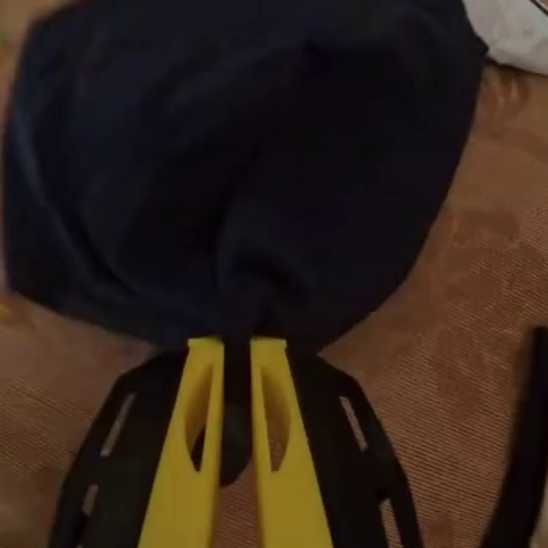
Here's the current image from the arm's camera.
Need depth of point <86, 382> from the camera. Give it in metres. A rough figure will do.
0.27 metres
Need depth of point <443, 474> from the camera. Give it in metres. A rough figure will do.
0.25 metres
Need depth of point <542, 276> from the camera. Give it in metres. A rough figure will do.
0.29 metres
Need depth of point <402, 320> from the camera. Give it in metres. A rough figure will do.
0.28 metres
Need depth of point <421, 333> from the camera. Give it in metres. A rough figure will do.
0.28 metres
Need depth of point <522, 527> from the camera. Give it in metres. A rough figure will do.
0.22 metres
